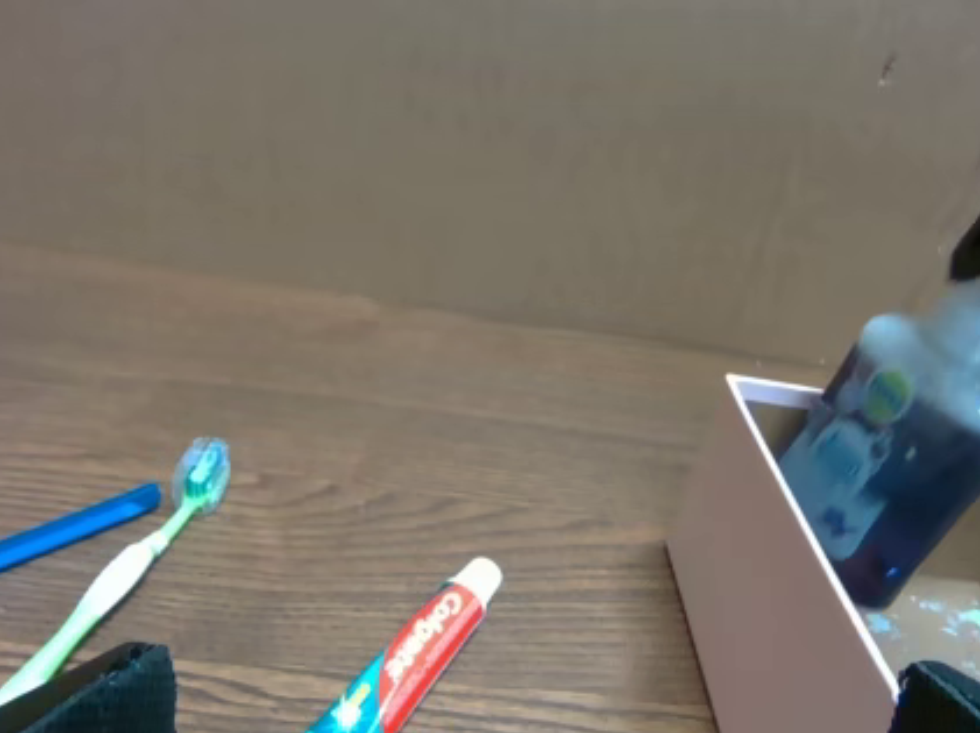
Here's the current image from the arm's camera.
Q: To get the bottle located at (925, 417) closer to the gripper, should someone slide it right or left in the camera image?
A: left
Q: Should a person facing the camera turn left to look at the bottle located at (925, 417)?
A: yes
